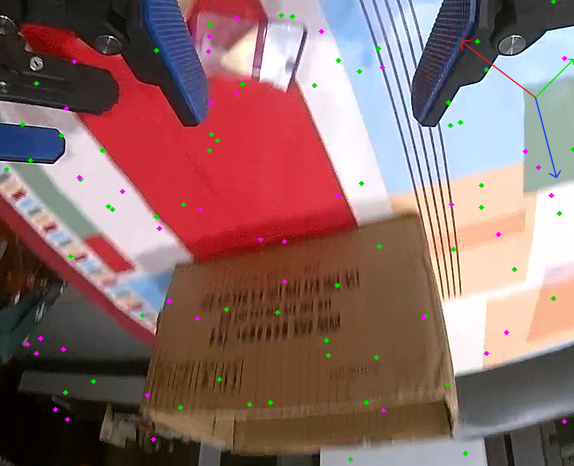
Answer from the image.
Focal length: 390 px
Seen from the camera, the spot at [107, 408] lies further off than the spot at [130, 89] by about 2055mm.
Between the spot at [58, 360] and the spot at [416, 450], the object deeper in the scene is the spot at [58, 360].
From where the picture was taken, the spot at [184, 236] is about 339mm away.
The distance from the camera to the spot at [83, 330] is 2291mm.
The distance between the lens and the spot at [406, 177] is 273mm.
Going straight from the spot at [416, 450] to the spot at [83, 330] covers 2162mm.
